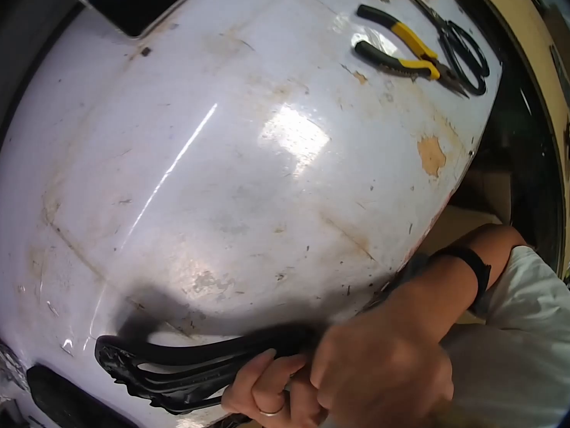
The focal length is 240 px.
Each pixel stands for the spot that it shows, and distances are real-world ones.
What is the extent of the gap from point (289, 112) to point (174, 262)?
15.7 centimetres

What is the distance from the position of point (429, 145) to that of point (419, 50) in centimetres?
10.2

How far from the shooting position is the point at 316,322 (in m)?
0.218

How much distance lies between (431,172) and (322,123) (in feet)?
0.414

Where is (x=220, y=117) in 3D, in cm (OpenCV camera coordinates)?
(-4.9, -7.5, 16.9)

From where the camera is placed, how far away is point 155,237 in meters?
0.178

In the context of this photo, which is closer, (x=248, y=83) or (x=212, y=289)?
(x=248, y=83)

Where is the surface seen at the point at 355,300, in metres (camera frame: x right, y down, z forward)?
(0.071, 0.086, 0.220)

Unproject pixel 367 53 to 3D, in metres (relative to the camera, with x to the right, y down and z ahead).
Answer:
(0.075, -0.139, 0.164)

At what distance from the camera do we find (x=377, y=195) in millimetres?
202

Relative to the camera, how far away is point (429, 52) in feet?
0.551

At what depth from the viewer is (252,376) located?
5.80 inches

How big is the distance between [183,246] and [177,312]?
70mm

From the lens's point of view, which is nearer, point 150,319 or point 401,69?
point 401,69

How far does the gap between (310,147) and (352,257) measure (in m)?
0.105

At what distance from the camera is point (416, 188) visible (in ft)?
0.680

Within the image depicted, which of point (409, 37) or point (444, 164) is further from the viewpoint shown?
point (444, 164)

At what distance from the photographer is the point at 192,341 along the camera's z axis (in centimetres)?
20.2

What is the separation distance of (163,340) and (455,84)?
0.422 meters

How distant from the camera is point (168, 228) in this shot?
179 mm

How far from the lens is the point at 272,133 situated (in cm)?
17.7
